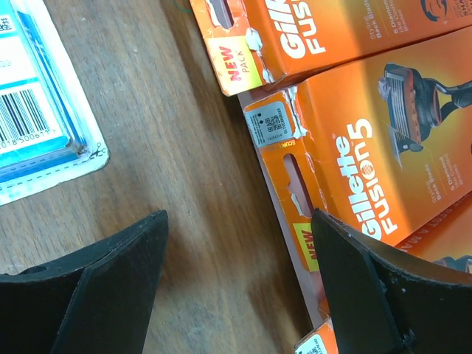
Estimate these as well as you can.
(1) Which would be the incorrect pick if the instruction was 'take the one on the right in this view', the white-and-blue blister pack at (x=53, y=145) or the orange pack at (x=366, y=143)?
Solution: The white-and-blue blister pack
(2) If this shot were displayed unmirrored, unlike a selfie preview, is the white-and-blue blister pack at (x=53, y=145) on the left or right of the orange pack at (x=366, y=143)?
Solution: Left
